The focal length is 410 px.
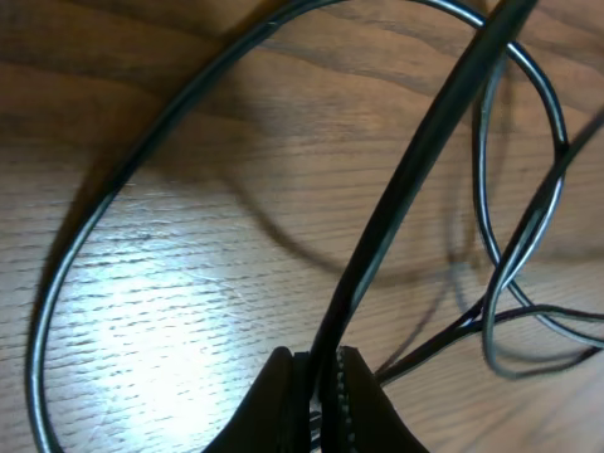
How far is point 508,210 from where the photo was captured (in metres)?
0.186

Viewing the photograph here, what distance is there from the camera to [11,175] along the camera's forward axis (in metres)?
0.098

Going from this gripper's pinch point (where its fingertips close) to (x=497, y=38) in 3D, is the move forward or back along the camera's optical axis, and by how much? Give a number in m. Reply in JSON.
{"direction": "back", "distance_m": 0.029}

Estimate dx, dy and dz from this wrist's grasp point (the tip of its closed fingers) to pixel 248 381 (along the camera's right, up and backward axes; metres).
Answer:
(-0.023, -0.025, -0.059)

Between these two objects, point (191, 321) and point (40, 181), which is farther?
point (191, 321)

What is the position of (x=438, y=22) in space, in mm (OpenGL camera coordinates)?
(45, 68, -133)

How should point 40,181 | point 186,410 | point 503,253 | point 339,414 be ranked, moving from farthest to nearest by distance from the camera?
point 503,253, point 186,410, point 40,181, point 339,414

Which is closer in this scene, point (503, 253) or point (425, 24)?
point (425, 24)

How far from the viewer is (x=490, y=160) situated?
0.168 m

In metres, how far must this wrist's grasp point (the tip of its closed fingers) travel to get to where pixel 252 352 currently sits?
0.060

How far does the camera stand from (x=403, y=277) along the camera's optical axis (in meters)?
0.170

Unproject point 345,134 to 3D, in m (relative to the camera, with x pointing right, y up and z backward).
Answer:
(0.014, 0.030, -0.133)

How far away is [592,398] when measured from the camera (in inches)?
12.68

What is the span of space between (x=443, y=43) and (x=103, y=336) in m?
0.144

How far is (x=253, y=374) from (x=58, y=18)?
12.4cm

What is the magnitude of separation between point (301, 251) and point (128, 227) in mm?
56

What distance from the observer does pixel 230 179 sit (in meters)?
0.122

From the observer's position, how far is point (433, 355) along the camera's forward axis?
0.201 m

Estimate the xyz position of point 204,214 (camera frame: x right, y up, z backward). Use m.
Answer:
(-0.029, 0.004, -0.123)

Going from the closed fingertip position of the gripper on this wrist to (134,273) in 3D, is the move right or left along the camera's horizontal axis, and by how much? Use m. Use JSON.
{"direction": "left", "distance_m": 0.051}

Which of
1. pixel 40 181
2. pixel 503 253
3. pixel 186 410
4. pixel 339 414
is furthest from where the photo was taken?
pixel 503 253

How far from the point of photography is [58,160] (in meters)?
0.101

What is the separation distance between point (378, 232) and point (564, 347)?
0.864ft

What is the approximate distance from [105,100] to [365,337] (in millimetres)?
131

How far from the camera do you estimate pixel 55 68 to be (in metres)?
0.094

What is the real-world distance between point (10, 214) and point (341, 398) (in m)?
0.090
